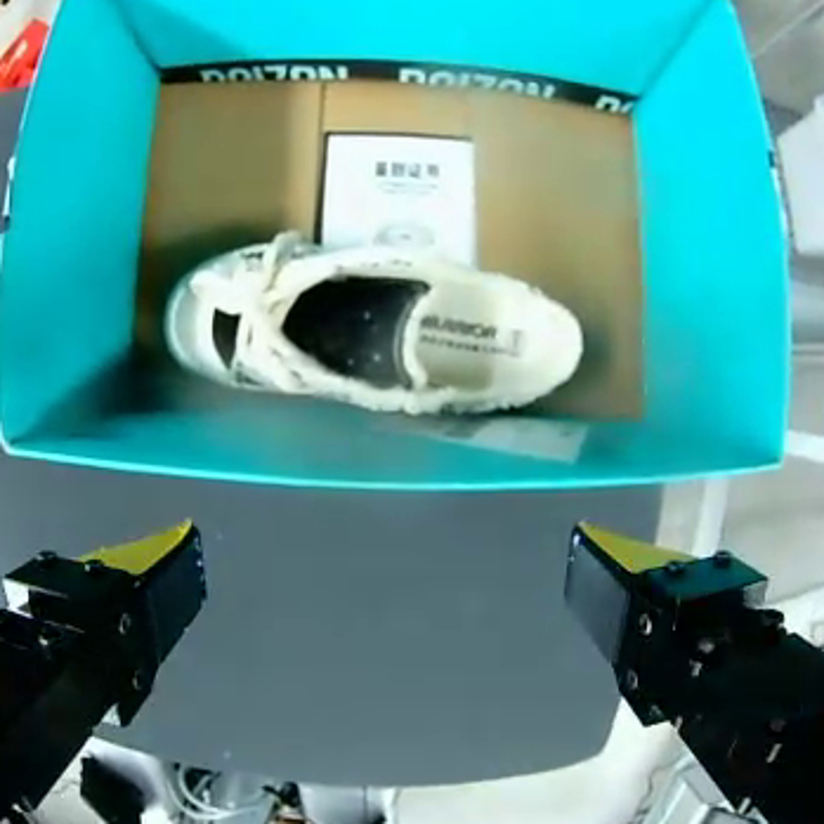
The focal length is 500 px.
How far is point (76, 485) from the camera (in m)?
0.35
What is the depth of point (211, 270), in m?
0.28
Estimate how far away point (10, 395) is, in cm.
19.8
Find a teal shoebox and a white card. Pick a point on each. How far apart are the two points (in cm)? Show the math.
Teal shoebox: pixel (154, 12), depth ≈ 24.6 cm
White card: pixel (400, 190), depth ≈ 34.6 cm
Gap in the image plane ≈ 19.7 cm
Depth gap = 34.6 − 24.6 = 10.0 cm
Total distance = √(gap in the image plane² + depth gap²) = √(19.7² + 10.0²) = 22.1 cm
